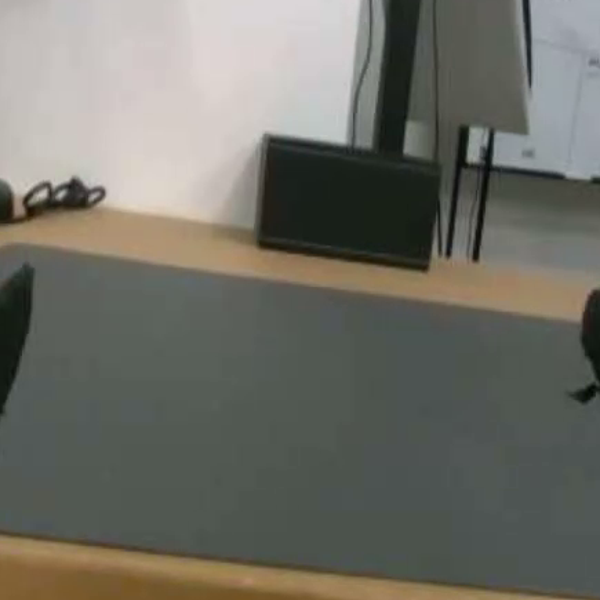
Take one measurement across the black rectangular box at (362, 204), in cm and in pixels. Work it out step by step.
Real size ≈ 20.6 cm
Edges: (258, 189), (436, 215)
Size in the image = √((436 - 258)² + (215 - 189)²) = 180 px
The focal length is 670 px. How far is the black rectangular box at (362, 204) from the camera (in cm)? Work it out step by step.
Depth = focal length · real size / size in the image = 670 · 20.6 / 180 = 76.7 cm
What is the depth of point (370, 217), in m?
0.772
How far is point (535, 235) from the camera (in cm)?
310.0
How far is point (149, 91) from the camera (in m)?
0.871
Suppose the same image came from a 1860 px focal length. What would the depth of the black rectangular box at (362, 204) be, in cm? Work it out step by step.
Depth = focal length · real size / size in the image = 1860 · 20.6 / 180 = 212.9 cm
